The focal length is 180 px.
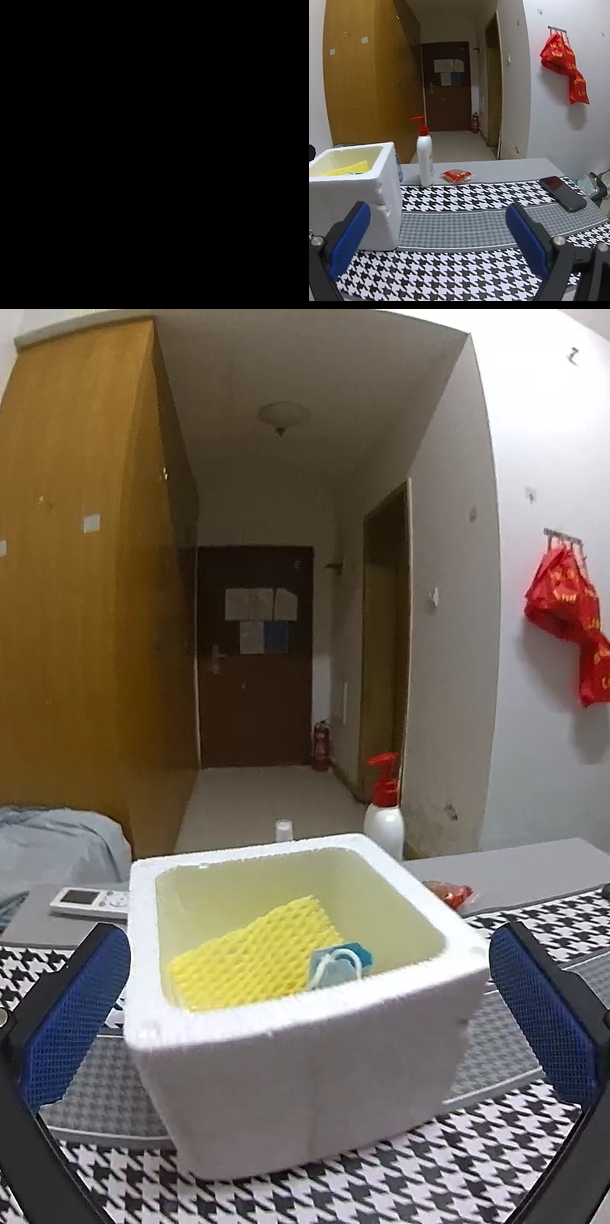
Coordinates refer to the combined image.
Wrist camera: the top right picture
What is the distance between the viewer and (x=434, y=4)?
7.620ft

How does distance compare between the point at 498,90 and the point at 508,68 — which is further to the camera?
the point at 498,90

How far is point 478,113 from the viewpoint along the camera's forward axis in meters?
3.917

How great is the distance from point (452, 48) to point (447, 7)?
1018mm

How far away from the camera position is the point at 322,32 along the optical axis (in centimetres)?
104.8

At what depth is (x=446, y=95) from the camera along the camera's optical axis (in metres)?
3.834

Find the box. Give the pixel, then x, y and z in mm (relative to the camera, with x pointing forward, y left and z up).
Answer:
(350,194), at (218, 157, -65)

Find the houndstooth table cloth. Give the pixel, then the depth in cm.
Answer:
[466,269], 25.1 cm

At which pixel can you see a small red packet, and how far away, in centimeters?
(456, 174), 52.7 centimeters

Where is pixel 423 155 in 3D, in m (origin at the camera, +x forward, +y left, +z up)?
(0.471, 0.096, -0.014)

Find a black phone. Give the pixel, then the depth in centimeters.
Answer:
[562,192], 43.0 centimeters

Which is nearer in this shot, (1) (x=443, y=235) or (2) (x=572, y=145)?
(1) (x=443, y=235)

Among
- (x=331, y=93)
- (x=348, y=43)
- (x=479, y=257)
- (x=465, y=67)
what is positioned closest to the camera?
(x=479, y=257)

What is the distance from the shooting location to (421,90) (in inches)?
143.29

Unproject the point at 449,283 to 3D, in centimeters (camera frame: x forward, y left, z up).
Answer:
(22.5, 1.0, -20.9)

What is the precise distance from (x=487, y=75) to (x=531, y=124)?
1.671m

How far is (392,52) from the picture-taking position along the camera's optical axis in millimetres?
1675

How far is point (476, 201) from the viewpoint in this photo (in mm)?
438

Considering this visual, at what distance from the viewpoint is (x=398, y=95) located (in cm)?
197.0

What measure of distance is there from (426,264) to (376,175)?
0.576ft

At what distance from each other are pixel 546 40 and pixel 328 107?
2.071 m
